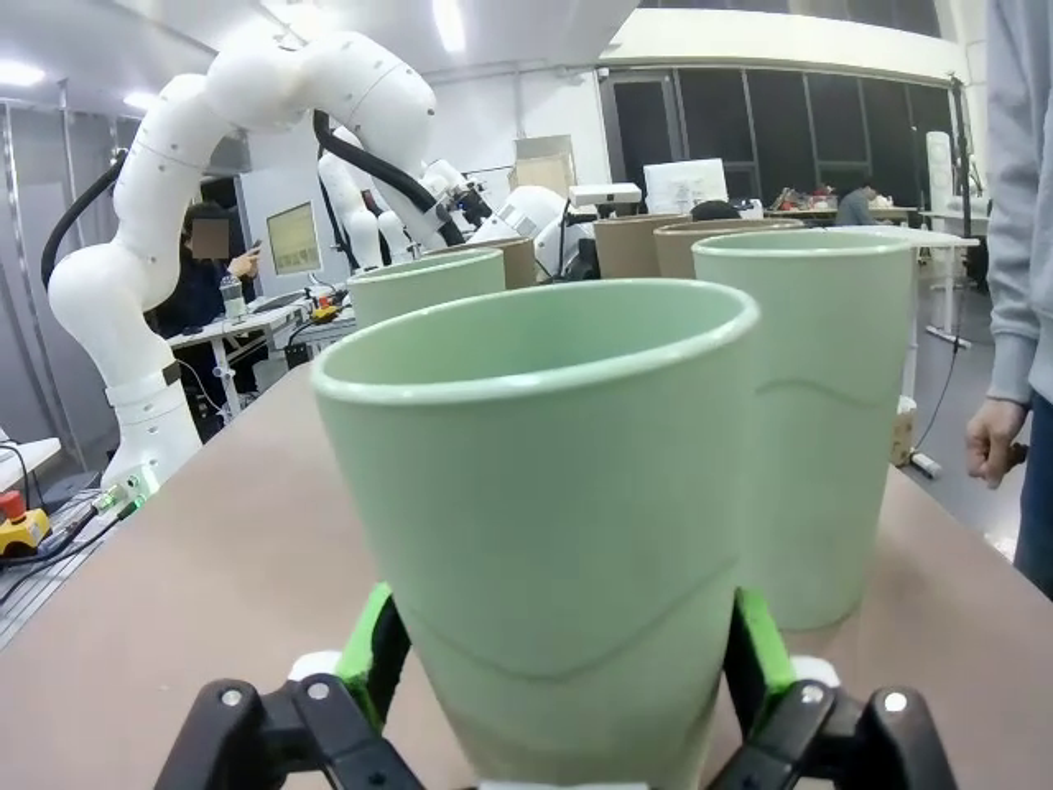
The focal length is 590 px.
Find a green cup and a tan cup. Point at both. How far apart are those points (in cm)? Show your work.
Green cup: pixel (389, 292), depth ~ 28.1 cm
Tan cup: pixel (675, 239), depth ~ 29.7 cm
Offset across the image ~ 15.0 cm
Depth offset = 29.7 - 28.1 = 1.6 cm
Total distance = sqrt(offset across the image**2 + depth offset**2) = sqrt(15.0**2 + 1.6**2) = 15.1 cm
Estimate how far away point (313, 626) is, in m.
0.286
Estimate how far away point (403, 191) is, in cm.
64.7
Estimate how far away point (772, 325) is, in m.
0.183
